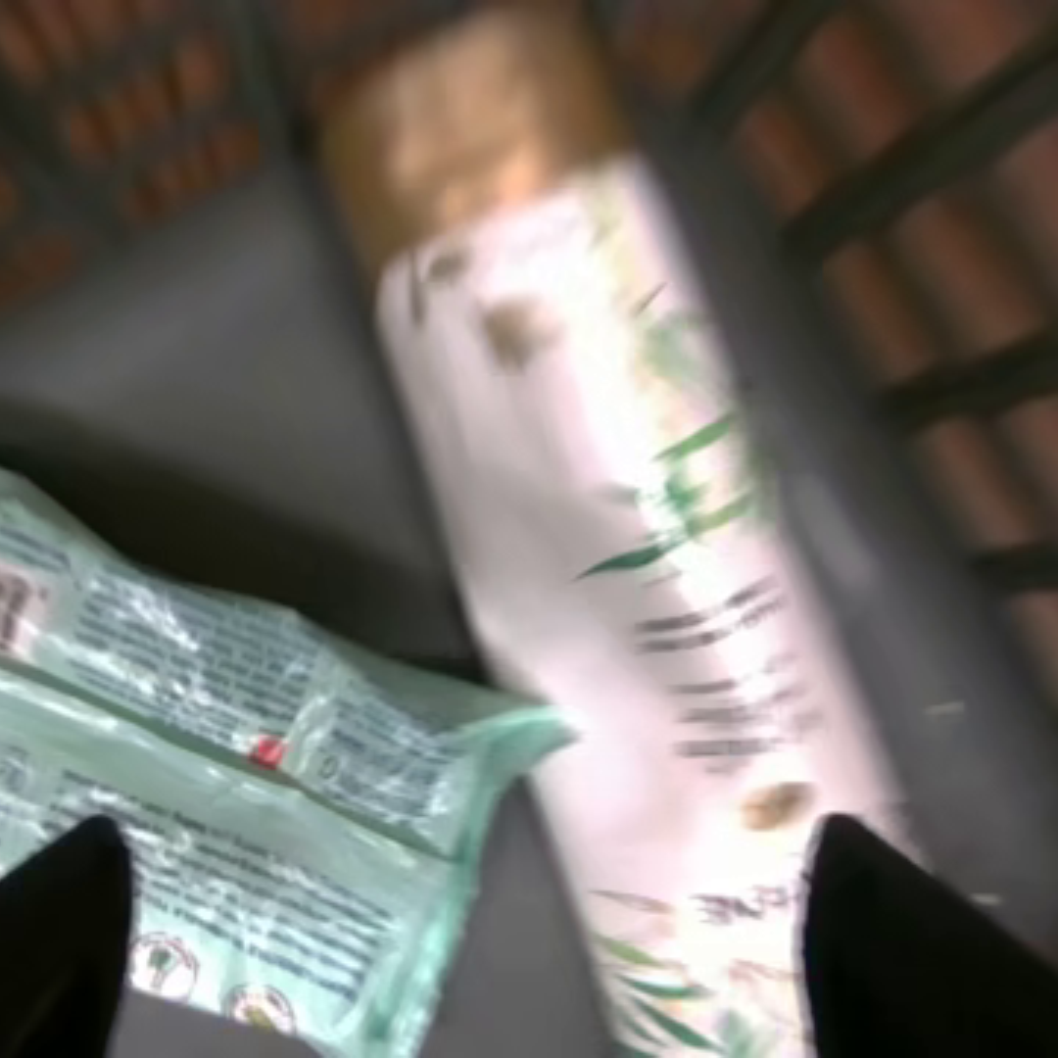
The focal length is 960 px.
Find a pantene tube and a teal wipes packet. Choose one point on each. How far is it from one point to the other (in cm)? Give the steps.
Pantene tube: at (639, 603), depth ~ 14.8 cm
Teal wipes packet: at (45, 689), depth ~ 16.1 cm
Difference in the image plane ~ 9.9 cm
Depth difference = 16.1 - 14.8 = 1.3 cm
Total distance = sqrt(difference in the image plane**2 + depth difference**2) = sqrt(9.9**2 + 1.3**2) = 10.0 cm
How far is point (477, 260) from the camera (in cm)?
14.3
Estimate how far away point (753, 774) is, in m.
0.151
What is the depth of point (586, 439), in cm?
14.2
